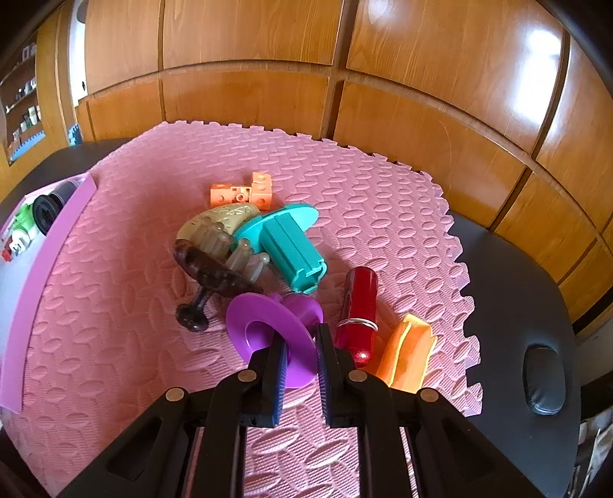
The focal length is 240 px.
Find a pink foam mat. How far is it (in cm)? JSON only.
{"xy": [383, 199], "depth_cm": 27.7}
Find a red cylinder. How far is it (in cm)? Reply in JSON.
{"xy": [358, 307], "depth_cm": 15.0}
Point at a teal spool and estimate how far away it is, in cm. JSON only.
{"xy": [290, 245], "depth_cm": 16.1}
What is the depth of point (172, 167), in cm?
26.8
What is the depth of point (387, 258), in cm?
21.5
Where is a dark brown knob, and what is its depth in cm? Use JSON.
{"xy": [206, 276], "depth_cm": 11.5}
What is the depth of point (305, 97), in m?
0.327
